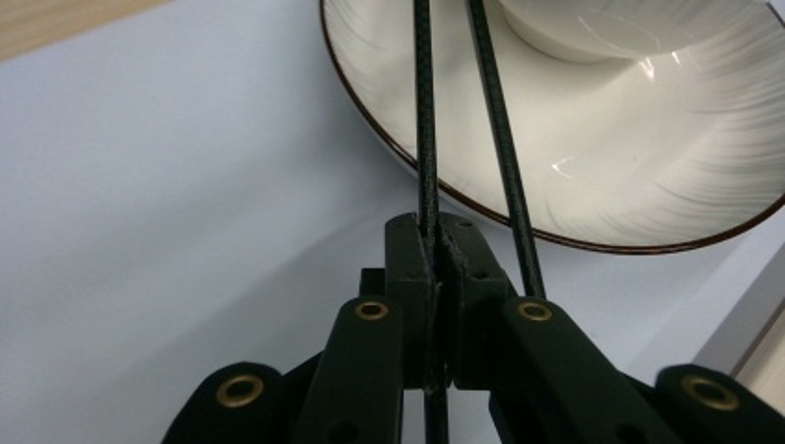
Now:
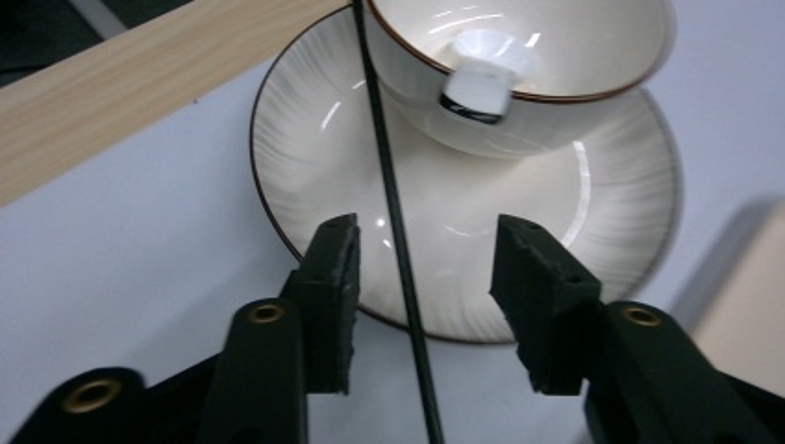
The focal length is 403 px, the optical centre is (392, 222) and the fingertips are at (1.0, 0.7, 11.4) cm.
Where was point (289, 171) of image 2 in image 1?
[357, 49]
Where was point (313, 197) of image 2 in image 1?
[385, 82]
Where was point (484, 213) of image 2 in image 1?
[572, 132]
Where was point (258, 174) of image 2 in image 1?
[331, 36]
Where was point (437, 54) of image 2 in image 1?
out of view
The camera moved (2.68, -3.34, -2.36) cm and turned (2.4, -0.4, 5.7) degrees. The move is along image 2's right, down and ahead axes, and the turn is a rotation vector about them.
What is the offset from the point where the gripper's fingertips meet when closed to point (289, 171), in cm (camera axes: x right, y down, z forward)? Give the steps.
Match in image 1: (357, 49)
Lens distortion: small
Without the rotation = (357, 49) rotated by (-2.4, 0.4, -5.7) degrees = (345, 73)
Shift in y = 73 - 171 = -98 px
Pixels from centre = 73 - 222 = -149 px
Depth = (focal length * move down - pixels from centre * move ahead) / shift = (403 * (-3.34) - (-149) * (-2.36)) / (-98) = (-1346.02 - 351.64) / (-98) = -1697.66 / (-98) = 17.3 cm
Right of the camera = (x - centre x) * depth / focal length = (289 - 392) * 17.3 / 403 = -4.4 cm
Down from the camera = (y - centre y) * depth / focal length = (171 - 222) * 17.3 / 403 = -2.2 cm
Offset = (right, down, depth) - fingertips = (-4.4, -2.2, 17.3) - (1.0, 0.7, 11.4) = (-5.4, -2.9, 5.9) cm
Would closing now pinch that exact spot? no
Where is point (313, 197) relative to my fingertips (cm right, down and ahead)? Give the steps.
Match in image 1: (385, 82)
Lens distortion: small
Without the rotation = (385, 82) rotated by (-2.4, 0.4, -5.7) degrees = (375, 102)
Shift in y = 102 - 197 = -95 px
Pixels from centre = 102 - 222 = -120 px
Depth = (focal length * move down - pixels from centre * move ahead) / shift = (403 * (-3.34) - (-120) * (-2.36)) / (-95) = (-1346.02 - 283.2) / (-95) = -1629.22 / (-95) = 17.1 cm
Right of the camera = (x - centre x) * depth / focal length = (313 - 392) * 17.1 / 403 = -3.4 cm
Down from the camera = (y - centre y) * depth / focal length = (197 - 222) * 17.1 / 403 = -1.1 cm
Offset = (right, down, depth) - fingertips = (-3.4, -1.1, 17.1) - (1.0, 0.7, 11.4) = (-4.4, -1.8, 5.7) cm
Would closing now pinch that exact spot? no
